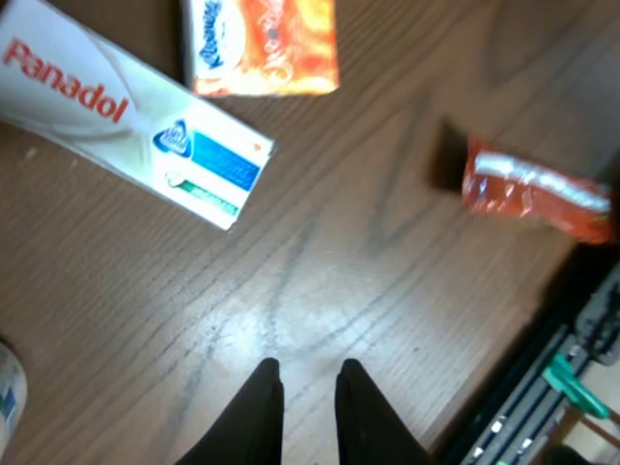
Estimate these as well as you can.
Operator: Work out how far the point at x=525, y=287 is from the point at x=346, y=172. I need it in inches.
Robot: 7.4 inches
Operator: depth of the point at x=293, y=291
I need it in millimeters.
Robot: 261 millimeters
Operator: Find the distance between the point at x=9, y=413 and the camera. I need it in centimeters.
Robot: 17.6 centimeters
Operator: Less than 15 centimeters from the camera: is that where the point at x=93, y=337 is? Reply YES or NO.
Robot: NO
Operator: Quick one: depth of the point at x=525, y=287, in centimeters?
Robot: 33.9 centimeters
